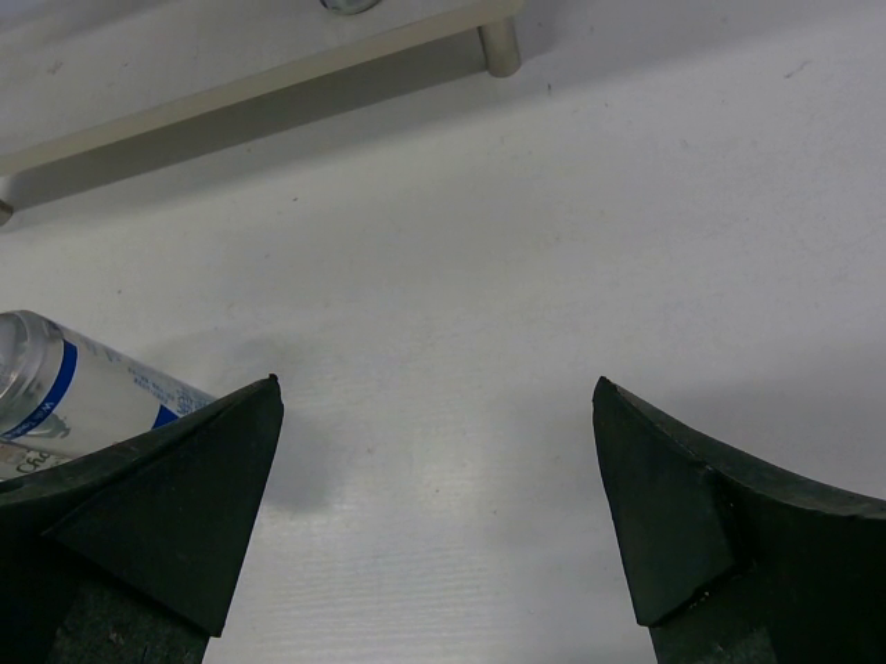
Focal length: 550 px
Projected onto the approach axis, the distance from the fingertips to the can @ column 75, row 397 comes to 0.04 meters.
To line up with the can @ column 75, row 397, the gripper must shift left.
